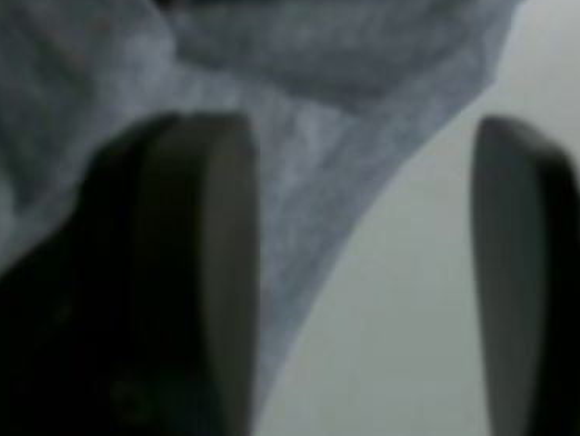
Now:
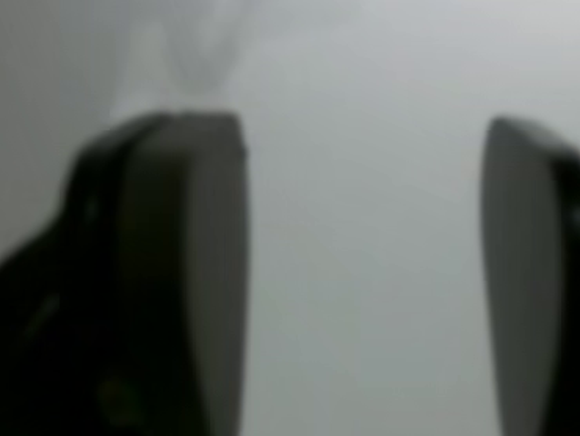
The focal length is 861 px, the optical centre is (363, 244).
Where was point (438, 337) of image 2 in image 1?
[437, 103]
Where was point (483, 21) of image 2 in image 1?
out of view
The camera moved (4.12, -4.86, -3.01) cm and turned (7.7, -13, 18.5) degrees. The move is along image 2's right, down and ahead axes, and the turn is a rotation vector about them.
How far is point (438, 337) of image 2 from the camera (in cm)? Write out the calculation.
In image 1: (437, 103)
Lens distortion: small
Corrected for the turn = (437, 103) rotated by (-7.7, 13, -18.5) degrees = (603, 167)
Parallax in y = 167 - 337 = -170 px
Pixels from centre = 167 - 244 = -77 px
Depth = (focal length * move down - pixels from centre * move ahead) / parallax = (861 * (-4.86) - (-77) * (-3.01)) / (-170) = (-4184.46 - 231.77) / (-170) = -4416.23 / (-170) = 26.0 cm
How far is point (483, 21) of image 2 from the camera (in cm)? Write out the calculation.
In image 1: out of view, so can't triangulate
Depth by eye ≈ 26.7 cm
